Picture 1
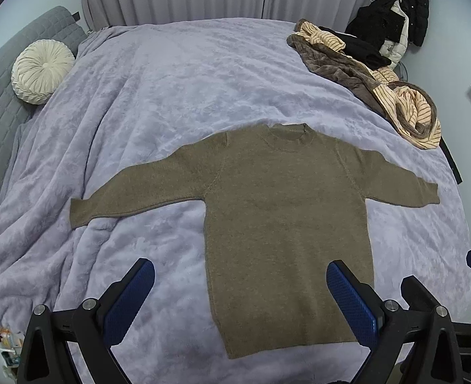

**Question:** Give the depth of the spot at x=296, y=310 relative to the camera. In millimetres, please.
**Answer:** 358 millimeters.

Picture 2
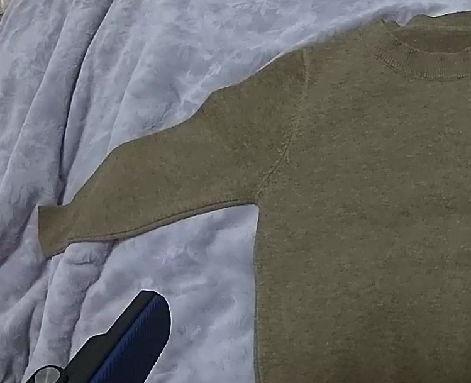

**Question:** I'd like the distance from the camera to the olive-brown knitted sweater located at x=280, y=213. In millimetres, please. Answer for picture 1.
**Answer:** 456 millimeters.

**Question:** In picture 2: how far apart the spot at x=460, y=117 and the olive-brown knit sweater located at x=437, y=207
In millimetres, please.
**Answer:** 99 millimeters.

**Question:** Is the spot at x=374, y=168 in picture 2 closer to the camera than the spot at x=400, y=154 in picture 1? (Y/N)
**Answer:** Y.

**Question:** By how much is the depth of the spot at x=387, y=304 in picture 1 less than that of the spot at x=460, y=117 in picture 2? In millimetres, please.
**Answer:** 282 millimeters.

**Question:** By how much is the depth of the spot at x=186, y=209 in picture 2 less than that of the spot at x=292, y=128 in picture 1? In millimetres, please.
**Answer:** 75 millimeters.

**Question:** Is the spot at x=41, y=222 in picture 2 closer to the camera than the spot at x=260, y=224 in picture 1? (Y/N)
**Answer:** N.

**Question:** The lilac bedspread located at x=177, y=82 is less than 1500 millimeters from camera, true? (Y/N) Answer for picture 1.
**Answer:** Y.

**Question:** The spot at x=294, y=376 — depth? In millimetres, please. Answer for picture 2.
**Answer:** 350 millimeters.

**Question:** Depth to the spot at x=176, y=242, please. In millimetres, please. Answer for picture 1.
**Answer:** 426 millimeters.

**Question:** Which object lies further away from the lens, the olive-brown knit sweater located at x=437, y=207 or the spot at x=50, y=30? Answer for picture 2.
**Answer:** The spot at x=50, y=30.

